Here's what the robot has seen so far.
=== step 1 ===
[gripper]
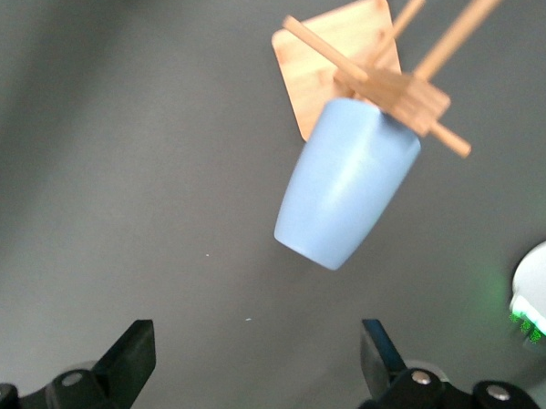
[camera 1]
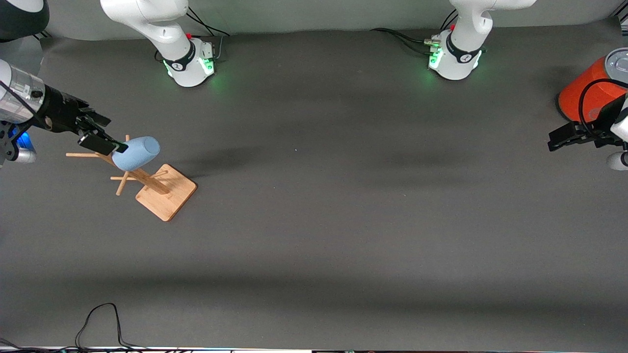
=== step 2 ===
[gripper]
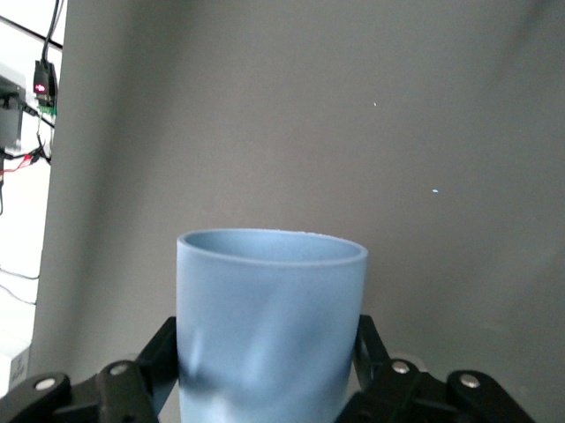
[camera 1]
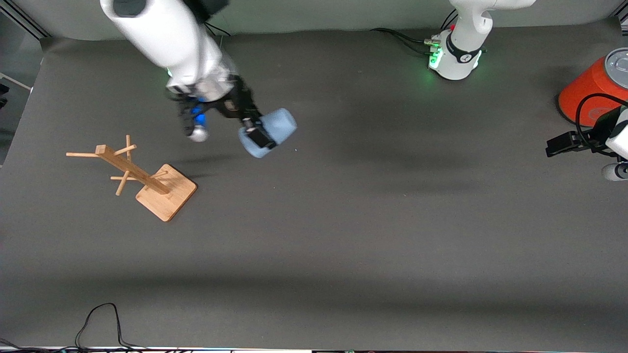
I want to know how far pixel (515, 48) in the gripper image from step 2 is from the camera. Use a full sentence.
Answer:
Along the camera's viewing axis, pixel (515, 48) in the gripper image from step 2 is 429 millimeters out.
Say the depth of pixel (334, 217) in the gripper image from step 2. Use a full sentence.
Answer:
Seen from the camera, pixel (334, 217) in the gripper image from step 2 lies at a depth of 564 millimeters.
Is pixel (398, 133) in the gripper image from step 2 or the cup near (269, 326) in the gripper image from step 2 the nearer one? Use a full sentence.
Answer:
Comparing how far pixel (398, 133) in the gripper image from step 2 and the cup near (269, 326) in the gripper image from step 2 are from the camera, the nearer is the cup near (269, 326) in the gripper image from step 2.
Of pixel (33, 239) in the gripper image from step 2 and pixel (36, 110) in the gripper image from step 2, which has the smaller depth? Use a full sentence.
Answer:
In the depth comparison of pixel (33, 239) in the gripper image from step 2 and pixel (36, 110) in the gripper image from step 2, the closer one is pixel (36, 110) in the gripper image from step 2.
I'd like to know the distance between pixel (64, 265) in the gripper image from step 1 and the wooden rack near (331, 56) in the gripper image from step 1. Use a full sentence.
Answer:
The straight-line distance between pixel (64, 265) in the gripper image from step 1 and the wooden rack near (331, 56) in the gripper image from step 1 is 637 millimeters.
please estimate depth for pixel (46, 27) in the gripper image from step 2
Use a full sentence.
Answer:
Pixel (46, 27) in the gripper image from step 2 has a depth from the camera of 553 millimeters.
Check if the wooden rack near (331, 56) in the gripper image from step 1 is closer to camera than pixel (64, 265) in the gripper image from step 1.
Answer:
yes
